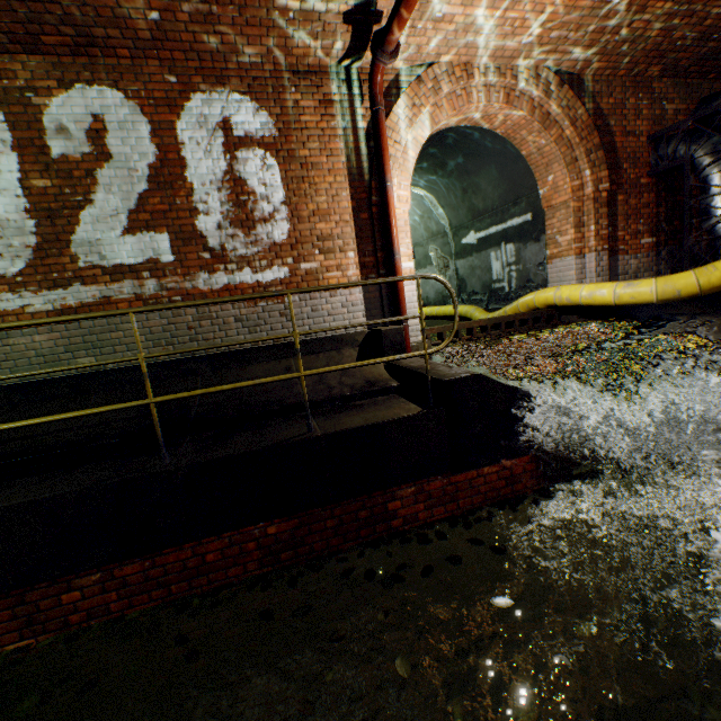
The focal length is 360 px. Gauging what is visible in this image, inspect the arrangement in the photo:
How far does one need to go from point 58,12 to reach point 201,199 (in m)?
2.14

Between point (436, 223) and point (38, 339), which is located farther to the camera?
point (436, 223)

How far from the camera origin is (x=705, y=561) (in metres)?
5.07

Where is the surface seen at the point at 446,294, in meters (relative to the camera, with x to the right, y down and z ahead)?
(2.99, -2.29, 12.52)

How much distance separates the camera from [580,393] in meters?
4.00

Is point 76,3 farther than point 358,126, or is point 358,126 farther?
point 358,126

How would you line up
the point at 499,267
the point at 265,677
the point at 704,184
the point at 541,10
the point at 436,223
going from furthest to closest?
the point at 436,223
the point at 499,267
the point at 704,184
the point at 541,10
the point at 265,677

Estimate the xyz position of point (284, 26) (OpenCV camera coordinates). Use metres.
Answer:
(-0.93, -4.10, 4.43)

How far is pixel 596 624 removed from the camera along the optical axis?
4.90 metres

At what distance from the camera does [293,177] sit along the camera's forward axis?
5137mm

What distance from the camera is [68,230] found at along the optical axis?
14.8 ft

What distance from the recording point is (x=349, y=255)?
548 centimetres

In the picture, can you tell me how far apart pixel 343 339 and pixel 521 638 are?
440 cm

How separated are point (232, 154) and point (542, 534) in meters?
6.21

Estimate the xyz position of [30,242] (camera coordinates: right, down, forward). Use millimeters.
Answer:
(-4035, -1441, 4414)

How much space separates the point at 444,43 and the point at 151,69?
3.93 metres

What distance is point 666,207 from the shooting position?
703 cm

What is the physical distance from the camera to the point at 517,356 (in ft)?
21.6

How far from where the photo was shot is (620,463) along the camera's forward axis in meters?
4.39

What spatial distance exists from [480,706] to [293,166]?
7.30 metres

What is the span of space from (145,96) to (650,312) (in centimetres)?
856

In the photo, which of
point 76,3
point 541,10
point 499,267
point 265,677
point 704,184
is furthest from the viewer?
point 499,267

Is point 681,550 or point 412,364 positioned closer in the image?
point 412,364
